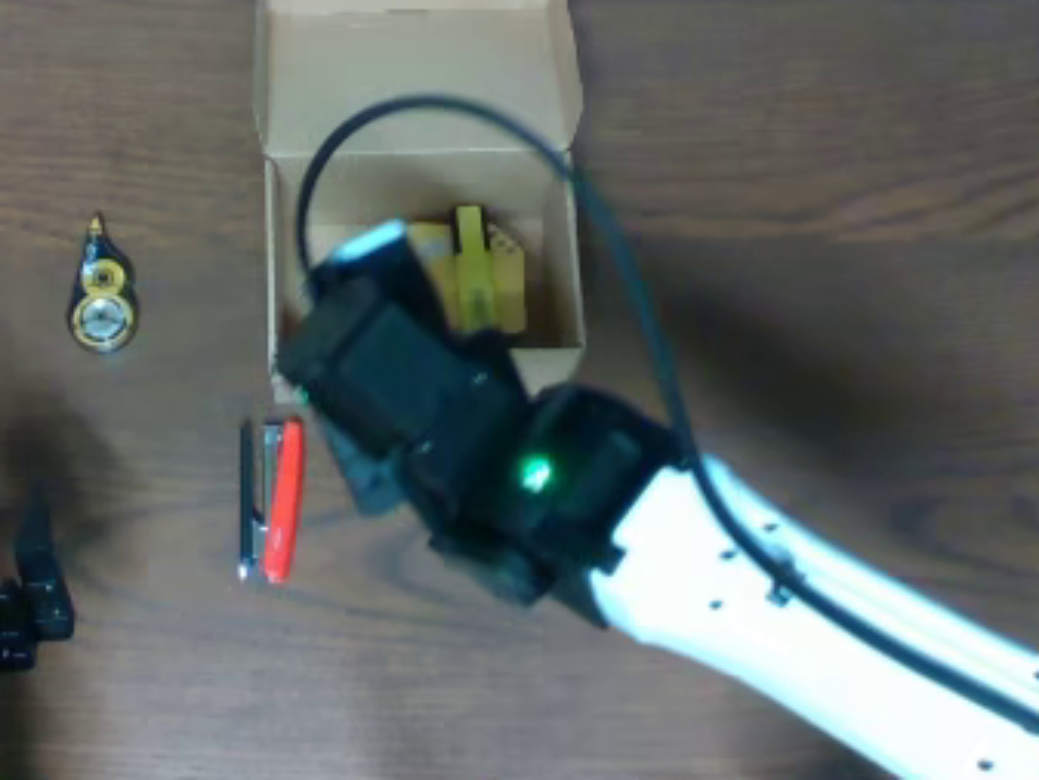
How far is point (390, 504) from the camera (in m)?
0.693
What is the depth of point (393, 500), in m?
0.693
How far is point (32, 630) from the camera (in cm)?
75.8
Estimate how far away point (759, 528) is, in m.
0.485
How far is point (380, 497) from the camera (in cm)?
69.1
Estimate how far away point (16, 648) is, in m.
0.735
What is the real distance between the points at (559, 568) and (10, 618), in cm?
33.2
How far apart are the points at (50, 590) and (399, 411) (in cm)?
27.5
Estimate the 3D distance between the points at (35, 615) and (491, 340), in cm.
28.5
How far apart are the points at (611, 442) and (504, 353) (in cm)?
17.4
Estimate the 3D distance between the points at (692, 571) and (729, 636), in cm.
2.4
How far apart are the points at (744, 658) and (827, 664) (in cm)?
3.1
